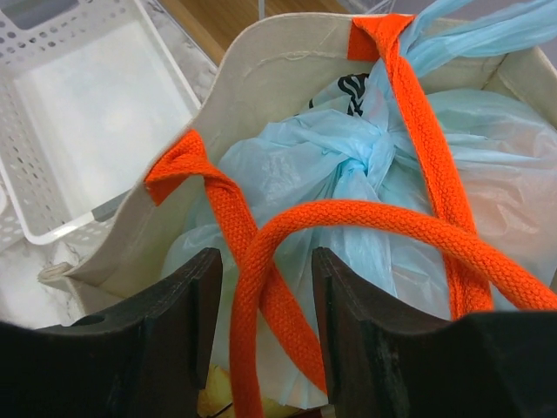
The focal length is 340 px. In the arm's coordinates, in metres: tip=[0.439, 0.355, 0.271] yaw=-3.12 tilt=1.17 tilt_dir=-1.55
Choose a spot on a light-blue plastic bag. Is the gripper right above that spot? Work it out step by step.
Light-blue plastic bag: pixel (346, 148)
Where the gripper would land: (266, 256)
Gap right in the image ~ 0.040 m
Gap up in the image ~ 0.055 m
Image right, in the arm's axes = (cos(yaw), sin(yaw)) = (cos(-3.12), sin(-3.12)) = (-1.000, -0.022)
Image up, in the arm's axes = (-sin(yaw), cos(yaw)) = (0.022, -1.000)
Move = gap right * image right + gap up * image up = 0.040 * (-1.000, -0.022) + 0.055 * (0.022, -1.000) = (-0.039, -0.056) m
Goal = tip + move = (0.439, 0.355) + (-0.039, -0.056) = (0.400, 0.299) m
Distance to move = sqrt((-0.039)**2 + (-0.056)**2) = 0.068 m
Lined up (within 0.02 m)? 0.068 >= 0.02, so no
